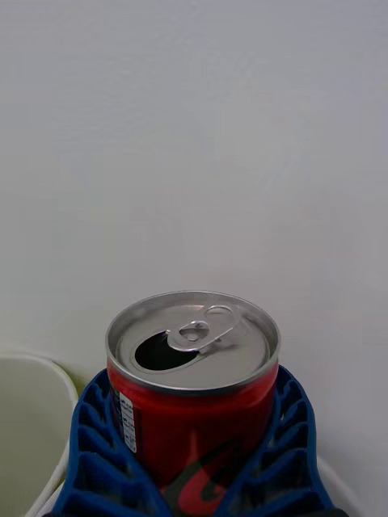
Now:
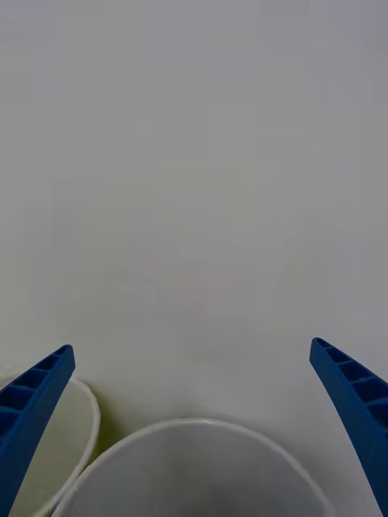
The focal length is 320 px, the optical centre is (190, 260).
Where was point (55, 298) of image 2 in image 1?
[13, 276]
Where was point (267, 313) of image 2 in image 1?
[297, 290]
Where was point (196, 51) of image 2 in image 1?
out of view
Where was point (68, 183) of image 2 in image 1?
[11, 117]
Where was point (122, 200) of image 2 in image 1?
[86, 136]
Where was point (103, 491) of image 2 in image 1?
out of view
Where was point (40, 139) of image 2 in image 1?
out of view
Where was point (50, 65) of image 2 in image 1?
out of view
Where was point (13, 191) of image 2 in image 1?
out of view
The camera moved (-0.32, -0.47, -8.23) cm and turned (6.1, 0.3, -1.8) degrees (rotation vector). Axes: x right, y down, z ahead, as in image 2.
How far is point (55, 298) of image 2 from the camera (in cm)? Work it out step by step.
Match in image 1: (13, 276)
Lens distortion: small
Without the rotation = (13, 276) rotated by (-6.1, -0.3, 1.8) degrees = (8, 305)
Parallax in x = 8 - 55 = -47 px
Pixels from centre = 8 - 190 = -182 px
Depth = (focal length * move right - pixels from centre * move ahead) / parallax = (320 * (-0.32) - (-182) * (-8.23)) / (-47) = (-102.4 - 1497.86) / (-47) = -1600.26 / (-47) = 34.0 cm
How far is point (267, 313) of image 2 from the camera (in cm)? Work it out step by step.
Match in image 1: (297, 290)
Lens distortion: small
Without the rotation = (297, 290) rotated by (-6.1, -0.3, 1.8) degrees = (295, 328)
Parallax in x = 295 - 267 = 28 px
Pixels from centre = 295 - 190 = 105 px
Depth = (focal length * move right - pixels from centre * move ahead) / parallax = (320 * (-0.32) - 105 * (-8.23)) / 28 = (-102.4 - (-864.15)) / 28 = 761.75 / 28 = 27.2 cm
